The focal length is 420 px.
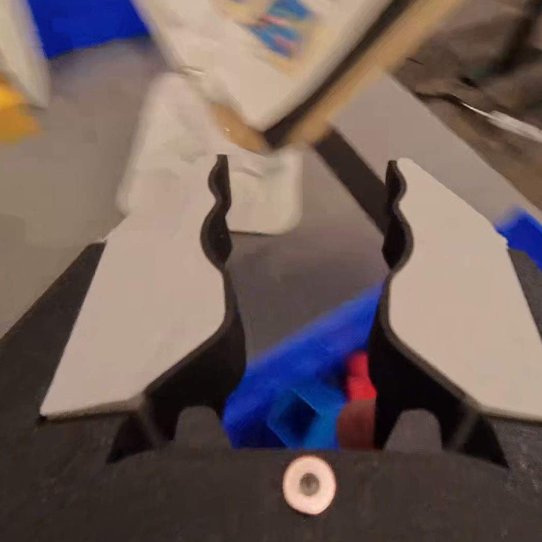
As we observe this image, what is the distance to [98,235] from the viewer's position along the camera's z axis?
0.392 meters

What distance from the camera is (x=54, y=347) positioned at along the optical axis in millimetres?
75

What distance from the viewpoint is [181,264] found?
8.7cm

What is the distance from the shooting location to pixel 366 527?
0.168 ft

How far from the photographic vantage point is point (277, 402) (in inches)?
12.40

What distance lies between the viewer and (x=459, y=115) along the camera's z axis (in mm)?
1571

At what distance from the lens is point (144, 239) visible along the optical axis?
93 millimetres

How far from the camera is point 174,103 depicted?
0.473m

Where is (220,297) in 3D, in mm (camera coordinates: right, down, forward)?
(-9, 4, 81)

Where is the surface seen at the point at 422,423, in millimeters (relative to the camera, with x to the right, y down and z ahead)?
(22, 20, 62)

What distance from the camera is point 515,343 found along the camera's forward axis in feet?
0.231

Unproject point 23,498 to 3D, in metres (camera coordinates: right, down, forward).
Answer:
(-0.029, 0.026, 0.060)
